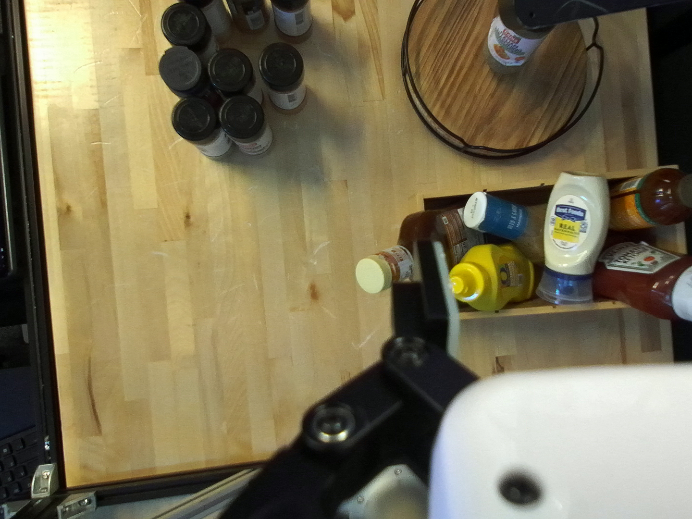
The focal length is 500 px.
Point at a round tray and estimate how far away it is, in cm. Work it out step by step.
Position in the image: (495, 114)
Edge pixels: (402, 55), (579, 104)
Size in the image = √((579 − 402)² + (104 − 55)²) = 184 px
Actual size ≈ 22.8 cm
Distance = focal length × actual size / size in the image = 500 × 22.8 / 184 = 62.0 cm
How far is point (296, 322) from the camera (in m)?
0.616
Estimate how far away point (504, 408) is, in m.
0.086
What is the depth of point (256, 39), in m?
0.610
